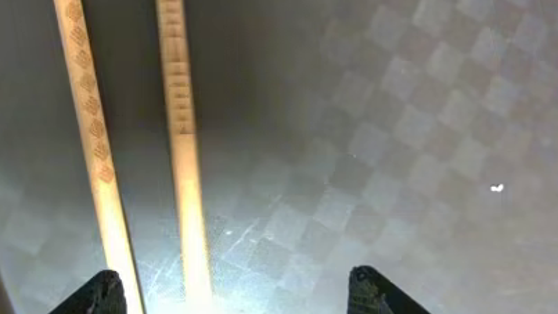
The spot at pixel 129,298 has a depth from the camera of 0.14 m.
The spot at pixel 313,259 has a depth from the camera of 0.16 m.
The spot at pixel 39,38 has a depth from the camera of 0.13 m.
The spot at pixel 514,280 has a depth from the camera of 0.18 m.
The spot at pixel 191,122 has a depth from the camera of 0.14 m.
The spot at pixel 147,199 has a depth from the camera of 0.14 m.
